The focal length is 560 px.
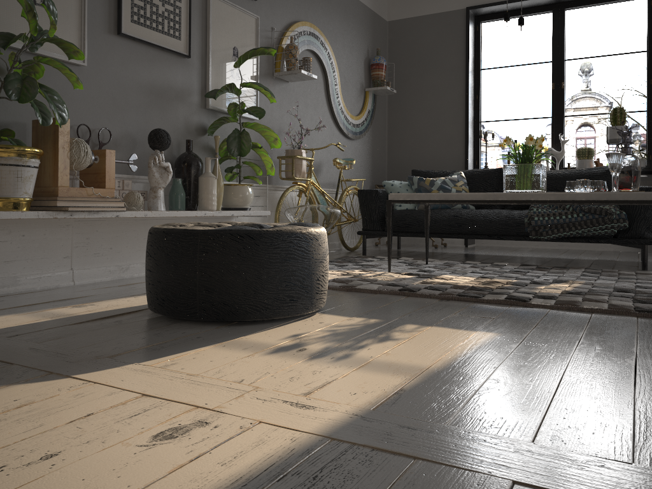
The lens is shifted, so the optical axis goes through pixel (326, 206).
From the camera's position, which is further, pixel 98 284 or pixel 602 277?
pixel 602 277

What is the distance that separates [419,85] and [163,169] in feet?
12.9

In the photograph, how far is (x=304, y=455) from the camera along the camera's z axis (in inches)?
37.1

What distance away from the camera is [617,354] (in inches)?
63.8

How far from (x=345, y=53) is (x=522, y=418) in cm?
499

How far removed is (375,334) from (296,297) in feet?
1.13

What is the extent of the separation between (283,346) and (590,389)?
2.73 ft

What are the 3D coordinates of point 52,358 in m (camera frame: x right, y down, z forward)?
(-0.74, 0.41, 1.52)

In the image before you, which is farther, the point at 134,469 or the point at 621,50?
the point at 621,50

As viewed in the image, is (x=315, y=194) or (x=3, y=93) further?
(x=315, y=194)

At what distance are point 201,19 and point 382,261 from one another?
2141 millimetres

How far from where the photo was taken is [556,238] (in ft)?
13.6

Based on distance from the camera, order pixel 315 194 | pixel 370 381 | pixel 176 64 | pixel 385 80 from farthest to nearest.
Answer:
pixel 385 80 → pixel 315 194 → pixel 176 64 → pixel 370 381

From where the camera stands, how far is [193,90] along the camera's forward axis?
3.77 metres

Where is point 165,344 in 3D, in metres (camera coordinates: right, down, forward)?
(-0.48, 0.42, 1.70)

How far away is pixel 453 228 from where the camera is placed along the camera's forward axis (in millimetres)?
4496

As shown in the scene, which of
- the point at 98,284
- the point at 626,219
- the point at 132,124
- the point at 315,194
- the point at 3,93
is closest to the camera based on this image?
the point at 3,93

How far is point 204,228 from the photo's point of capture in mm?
2058

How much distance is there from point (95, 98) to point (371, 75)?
363 cm

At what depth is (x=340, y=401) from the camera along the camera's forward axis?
3.96 feet

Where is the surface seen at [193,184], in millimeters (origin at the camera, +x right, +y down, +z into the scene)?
(-831, -136, 3526)

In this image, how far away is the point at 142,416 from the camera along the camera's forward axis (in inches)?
43.9

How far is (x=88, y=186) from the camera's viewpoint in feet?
9.52
